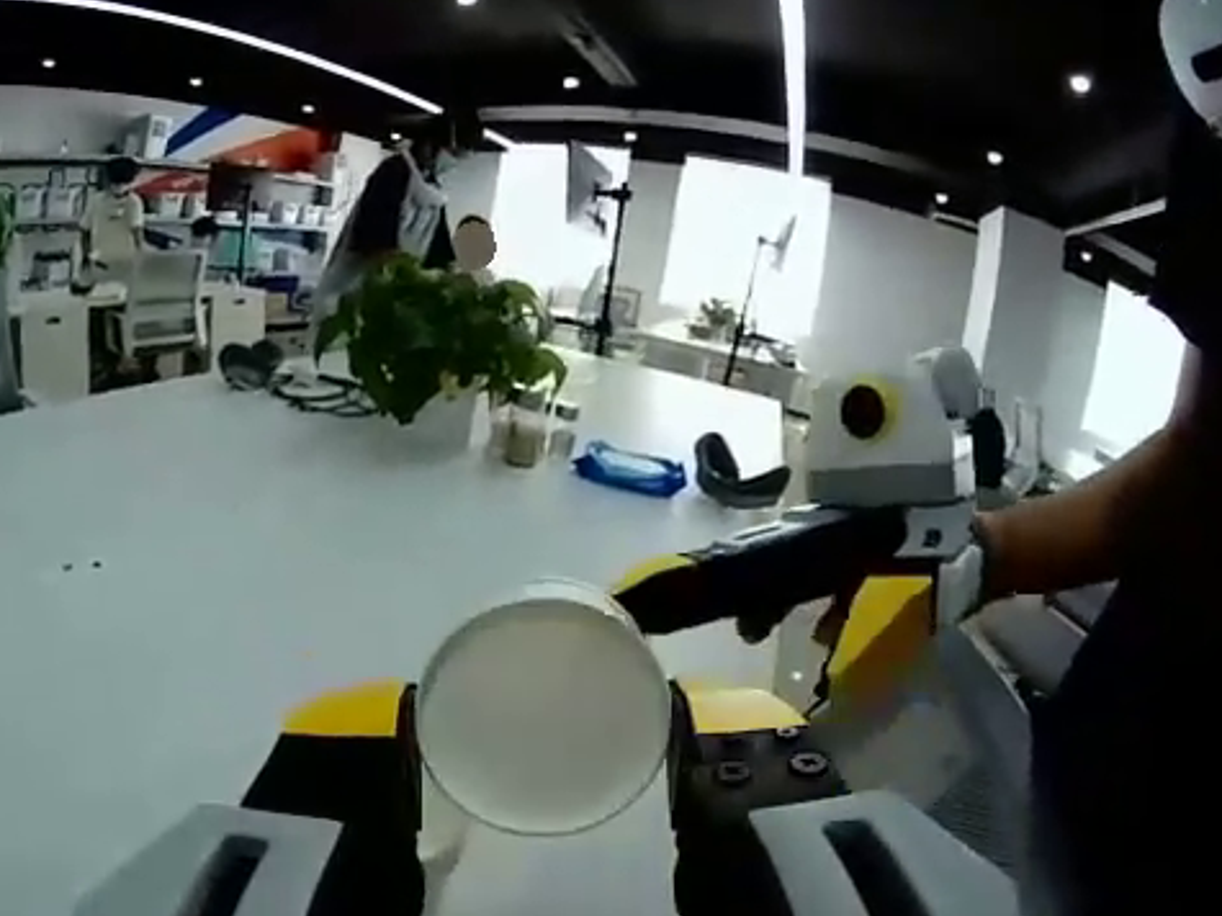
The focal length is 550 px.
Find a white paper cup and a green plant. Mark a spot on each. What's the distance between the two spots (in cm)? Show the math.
White paper cup: pixel (541, 714), depth ~ 9.4 cm
Green plant: pixel (428, 333), depth ~ 73.7 cm
Offset in the image plane ~ 23.8 cm
Depth offset = 73.7 - 9.4 = 64.3 cm
Total distance = sqrt(offset in the image plane**2 + depth offset**2) = sqrt(23.8**2 + 64.3**2) = 68.6 cm
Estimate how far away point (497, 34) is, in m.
3.57
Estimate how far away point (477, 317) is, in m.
0.77
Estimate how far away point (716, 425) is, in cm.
129.9
